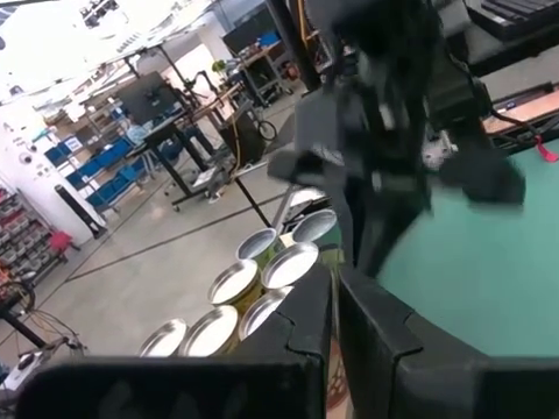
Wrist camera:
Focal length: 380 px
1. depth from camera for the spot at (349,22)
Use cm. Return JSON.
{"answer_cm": 22}
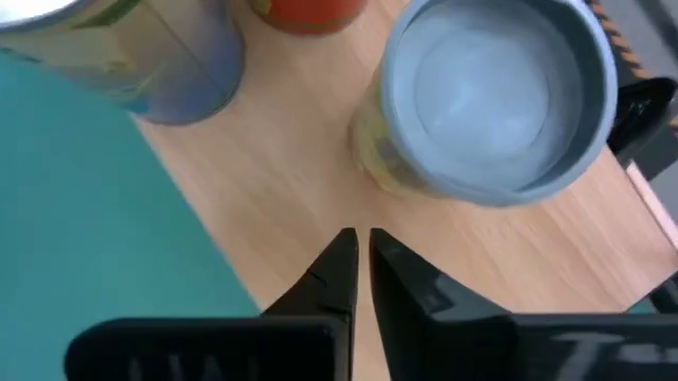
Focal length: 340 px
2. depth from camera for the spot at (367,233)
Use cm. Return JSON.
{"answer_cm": 17}
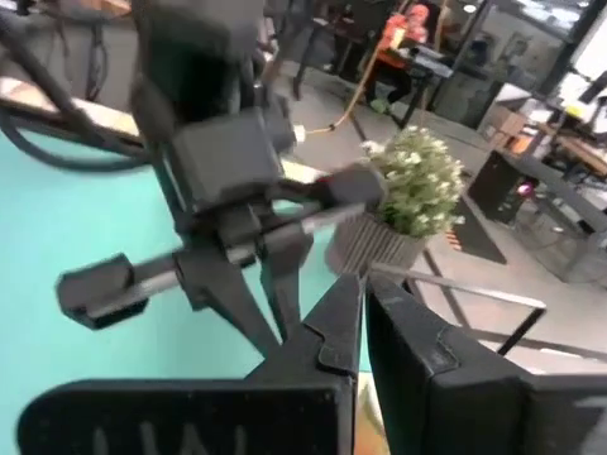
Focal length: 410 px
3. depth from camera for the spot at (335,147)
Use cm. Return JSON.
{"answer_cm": 309}
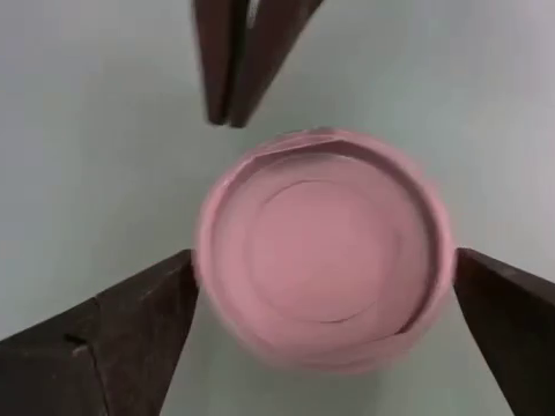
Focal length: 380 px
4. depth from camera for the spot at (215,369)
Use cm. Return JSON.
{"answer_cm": 12}
